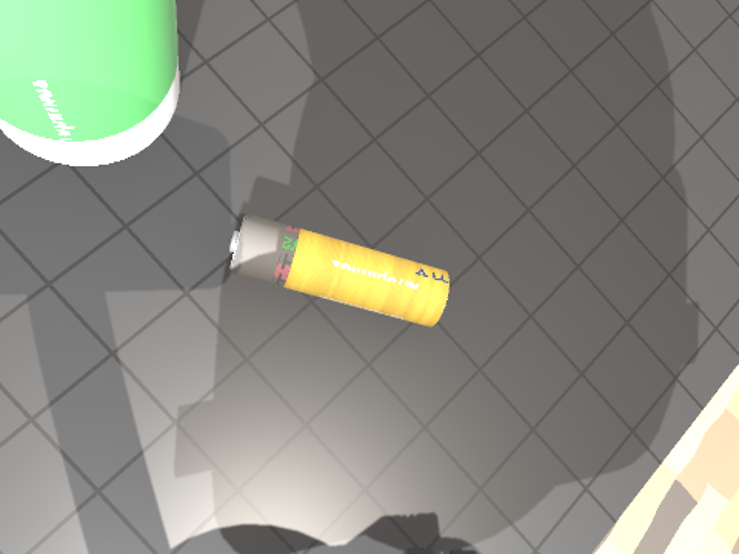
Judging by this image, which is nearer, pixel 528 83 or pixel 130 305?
pixel 130 305

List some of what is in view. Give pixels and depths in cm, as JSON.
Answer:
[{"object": "battery", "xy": [337, 271], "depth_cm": 15.0}]

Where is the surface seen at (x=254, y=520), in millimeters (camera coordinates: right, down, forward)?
(-26, 55, 149)

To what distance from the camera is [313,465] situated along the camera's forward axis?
0.508ft

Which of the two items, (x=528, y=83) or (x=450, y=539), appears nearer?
(x=450, y=539)

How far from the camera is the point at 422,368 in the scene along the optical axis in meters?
0.166

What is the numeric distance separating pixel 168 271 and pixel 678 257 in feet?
0.461

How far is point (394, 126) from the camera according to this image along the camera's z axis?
17.6 centimetres

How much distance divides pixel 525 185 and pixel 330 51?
64mm

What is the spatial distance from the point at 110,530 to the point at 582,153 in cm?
15.4

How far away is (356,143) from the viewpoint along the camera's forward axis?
0.173 metres

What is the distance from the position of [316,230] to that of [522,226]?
0.186 feet

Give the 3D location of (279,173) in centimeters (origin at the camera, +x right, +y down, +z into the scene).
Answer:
(-2.2, -2.6, 16.6)

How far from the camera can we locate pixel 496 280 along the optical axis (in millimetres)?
175

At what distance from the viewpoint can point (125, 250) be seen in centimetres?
15.3

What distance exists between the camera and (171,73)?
143 millimetres

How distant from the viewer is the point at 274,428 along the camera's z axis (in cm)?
15.4
